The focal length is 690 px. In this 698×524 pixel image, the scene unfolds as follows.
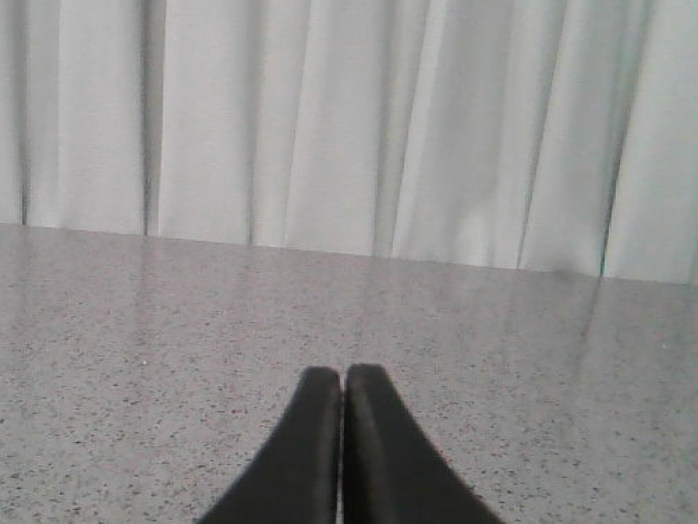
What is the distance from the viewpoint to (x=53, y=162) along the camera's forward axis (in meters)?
0.722

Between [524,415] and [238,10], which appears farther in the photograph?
[238,10]

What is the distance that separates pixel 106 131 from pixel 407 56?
12.80 inches

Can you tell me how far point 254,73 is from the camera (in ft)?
2.343

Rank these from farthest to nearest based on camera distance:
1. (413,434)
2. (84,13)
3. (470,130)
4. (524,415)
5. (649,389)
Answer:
(470,130)
(84,13)
(649,389)
(524,415)
(413,434)

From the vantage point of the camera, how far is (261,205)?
754 mm

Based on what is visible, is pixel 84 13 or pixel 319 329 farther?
pixel 84 13

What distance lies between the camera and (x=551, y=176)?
0.750 meters

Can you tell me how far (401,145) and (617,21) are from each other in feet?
0.818

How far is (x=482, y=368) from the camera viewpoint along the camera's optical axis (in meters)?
0.507

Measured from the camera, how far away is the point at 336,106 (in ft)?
2.345

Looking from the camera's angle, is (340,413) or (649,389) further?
(649,389)

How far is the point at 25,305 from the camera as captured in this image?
521mm

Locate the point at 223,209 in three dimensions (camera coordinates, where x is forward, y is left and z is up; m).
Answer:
(0.742, 0.137, 0.057)

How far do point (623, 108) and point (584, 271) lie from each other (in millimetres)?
179

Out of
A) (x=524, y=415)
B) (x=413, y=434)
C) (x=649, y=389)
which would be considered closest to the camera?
(x=413, y=434)

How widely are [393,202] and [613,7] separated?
296 mm

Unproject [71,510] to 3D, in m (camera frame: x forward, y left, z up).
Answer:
(0.304, 0.122, -0.110)

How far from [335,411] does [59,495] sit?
0.871 ft

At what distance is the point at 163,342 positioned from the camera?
19.13 inches

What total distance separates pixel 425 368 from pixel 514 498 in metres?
0.146

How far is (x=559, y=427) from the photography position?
43.6cm

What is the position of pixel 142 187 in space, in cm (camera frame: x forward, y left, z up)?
(72.9, 22.2, 8.0)
